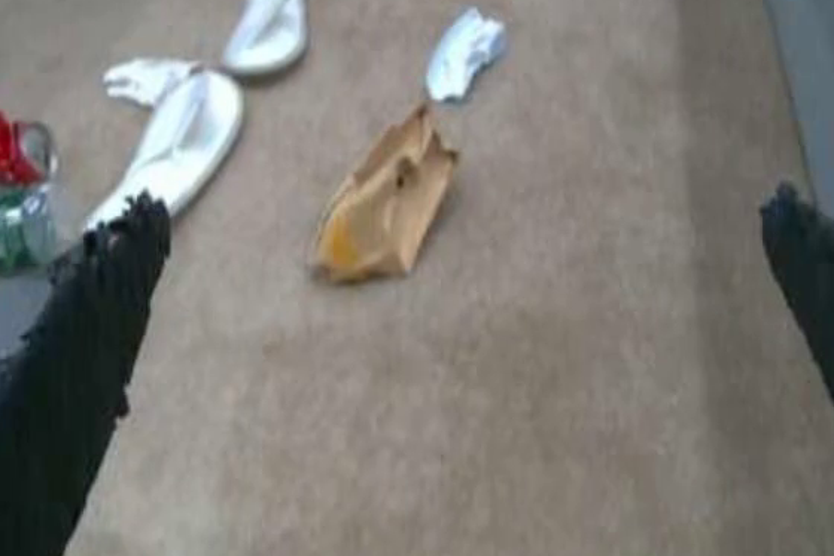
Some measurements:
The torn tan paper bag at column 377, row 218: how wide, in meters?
0.090 meters.

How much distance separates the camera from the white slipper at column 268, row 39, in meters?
0.959 meters.

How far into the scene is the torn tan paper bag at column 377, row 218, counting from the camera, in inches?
26.9 inches.

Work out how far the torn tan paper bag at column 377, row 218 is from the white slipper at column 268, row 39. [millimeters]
365 millimeters.

